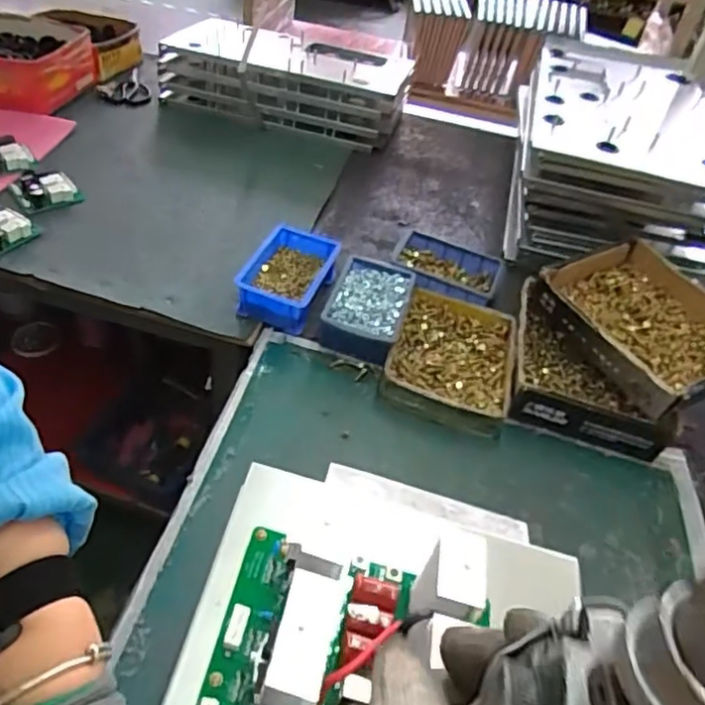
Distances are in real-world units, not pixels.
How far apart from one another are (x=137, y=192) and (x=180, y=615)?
0.665 metres

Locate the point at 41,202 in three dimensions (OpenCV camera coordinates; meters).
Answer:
(-0.471, -0.227, 0.871)

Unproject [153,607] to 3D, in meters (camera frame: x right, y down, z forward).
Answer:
(-0.169, 0.210, 0.534)

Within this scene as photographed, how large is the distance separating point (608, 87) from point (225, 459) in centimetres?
82.1

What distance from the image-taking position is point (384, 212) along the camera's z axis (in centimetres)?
101.5

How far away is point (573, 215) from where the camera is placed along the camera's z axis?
0.891 m

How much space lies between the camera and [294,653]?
0.318 m

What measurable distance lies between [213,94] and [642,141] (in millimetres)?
743

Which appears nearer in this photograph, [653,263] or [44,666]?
[44,666]

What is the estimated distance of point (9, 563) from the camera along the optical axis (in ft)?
0.955

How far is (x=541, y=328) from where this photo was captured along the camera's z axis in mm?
849

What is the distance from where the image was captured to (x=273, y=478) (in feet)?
1.602

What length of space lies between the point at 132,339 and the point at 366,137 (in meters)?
0.661

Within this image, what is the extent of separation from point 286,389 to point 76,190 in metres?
0.491

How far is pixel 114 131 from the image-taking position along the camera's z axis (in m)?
1.057

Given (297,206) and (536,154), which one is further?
(297,206)

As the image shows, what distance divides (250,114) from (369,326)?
2.027 ft

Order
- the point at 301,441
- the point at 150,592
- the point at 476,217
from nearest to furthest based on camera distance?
the point at 150,592 < the point at 301,441 < the point at 476,217

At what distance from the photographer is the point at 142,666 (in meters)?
0.497

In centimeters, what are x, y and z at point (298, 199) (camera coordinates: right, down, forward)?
(-9.2, -25.9, 100.7)

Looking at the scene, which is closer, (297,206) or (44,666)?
(44,666)

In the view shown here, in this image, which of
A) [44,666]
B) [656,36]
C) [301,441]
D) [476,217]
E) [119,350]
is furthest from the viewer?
[656,36]

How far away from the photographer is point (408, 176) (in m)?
1.133
